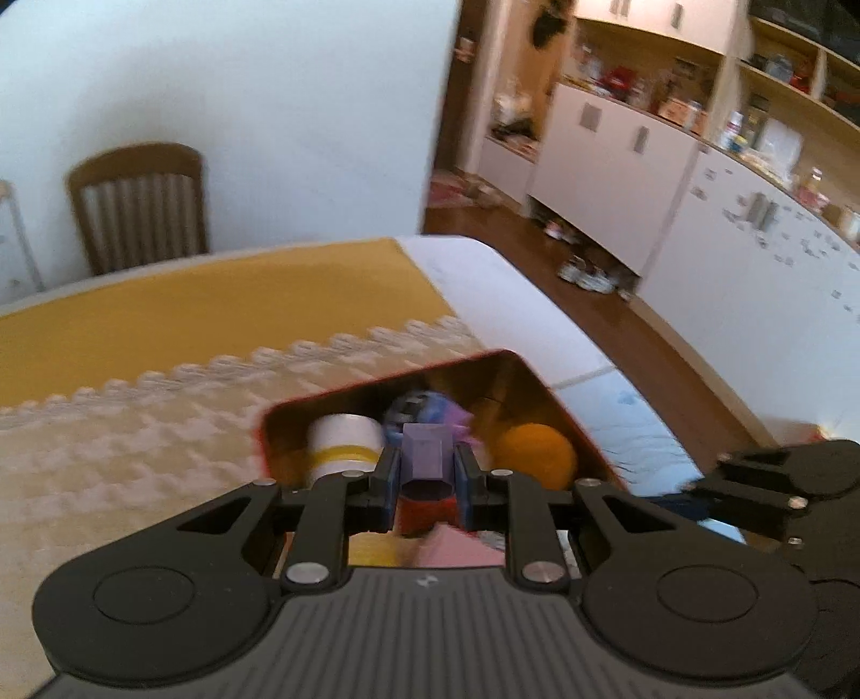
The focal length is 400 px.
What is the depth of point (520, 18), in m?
1.999
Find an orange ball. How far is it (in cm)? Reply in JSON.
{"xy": [536, 450], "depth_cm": 22.6}
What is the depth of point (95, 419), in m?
0.238
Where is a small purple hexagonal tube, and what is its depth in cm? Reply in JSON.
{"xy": [428, 445], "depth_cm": 14.7}
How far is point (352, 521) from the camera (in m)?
0.095
